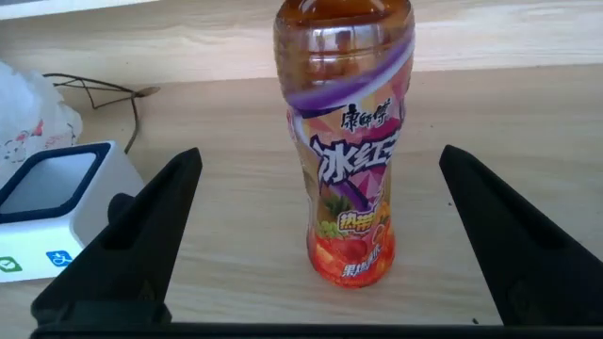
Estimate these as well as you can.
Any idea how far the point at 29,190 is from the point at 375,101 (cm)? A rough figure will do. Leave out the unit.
33

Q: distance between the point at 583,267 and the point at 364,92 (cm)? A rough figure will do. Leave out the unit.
9

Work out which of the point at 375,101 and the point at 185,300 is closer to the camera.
point at 375,101

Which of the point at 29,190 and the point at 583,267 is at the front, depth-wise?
point at 583,267

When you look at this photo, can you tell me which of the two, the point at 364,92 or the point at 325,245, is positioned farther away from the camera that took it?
point at 325,245

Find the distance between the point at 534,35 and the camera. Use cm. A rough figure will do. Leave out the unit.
43

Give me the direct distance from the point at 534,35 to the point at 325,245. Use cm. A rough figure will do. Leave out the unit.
45

